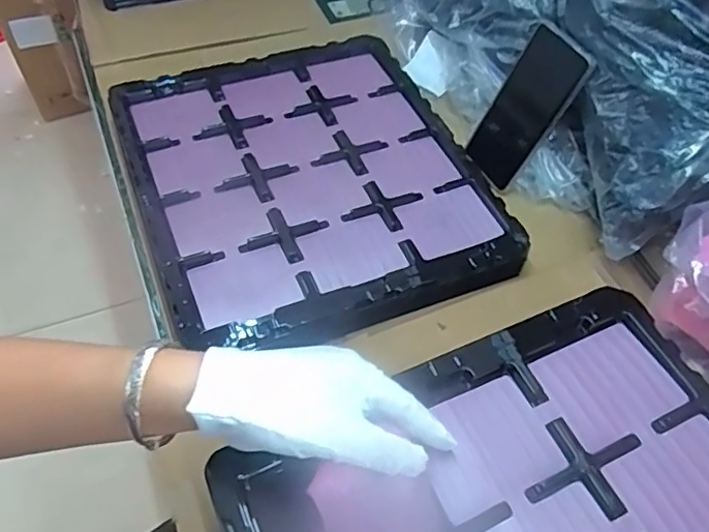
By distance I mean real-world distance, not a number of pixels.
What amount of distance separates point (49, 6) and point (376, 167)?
1.265 metres

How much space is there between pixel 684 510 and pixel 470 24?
1.790 feet

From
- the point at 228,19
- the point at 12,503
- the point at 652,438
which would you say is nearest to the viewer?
the point at 652,438

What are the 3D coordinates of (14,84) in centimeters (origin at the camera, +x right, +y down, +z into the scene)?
(-99.1, -53.0, 172.5)

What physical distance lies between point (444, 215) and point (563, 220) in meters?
0.139

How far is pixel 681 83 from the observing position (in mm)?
515

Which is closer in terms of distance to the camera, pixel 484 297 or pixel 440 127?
pixel 484 297

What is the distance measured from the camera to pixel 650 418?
1.346ft

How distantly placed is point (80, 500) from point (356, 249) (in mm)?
351

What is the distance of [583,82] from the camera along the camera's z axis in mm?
572

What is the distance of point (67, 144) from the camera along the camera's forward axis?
1.702 meters

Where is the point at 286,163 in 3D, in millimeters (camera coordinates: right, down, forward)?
(-71, -108, 619)

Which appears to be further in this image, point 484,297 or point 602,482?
point 484,297

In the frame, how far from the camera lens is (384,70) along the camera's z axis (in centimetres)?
72.3

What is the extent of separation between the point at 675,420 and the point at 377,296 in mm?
247

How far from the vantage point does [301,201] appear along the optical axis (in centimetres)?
59.4

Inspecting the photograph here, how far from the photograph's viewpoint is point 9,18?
4.881 feet

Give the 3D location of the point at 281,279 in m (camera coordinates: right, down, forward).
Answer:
(-0.066, 0.013, 0.532)

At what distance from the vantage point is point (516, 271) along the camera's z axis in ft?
1.920

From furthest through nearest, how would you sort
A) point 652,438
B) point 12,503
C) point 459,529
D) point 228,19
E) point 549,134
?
point 228,19
point 549,134
point 12,503
point 652,438
point 459,529

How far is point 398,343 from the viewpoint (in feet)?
1.731

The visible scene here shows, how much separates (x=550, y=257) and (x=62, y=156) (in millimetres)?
1545
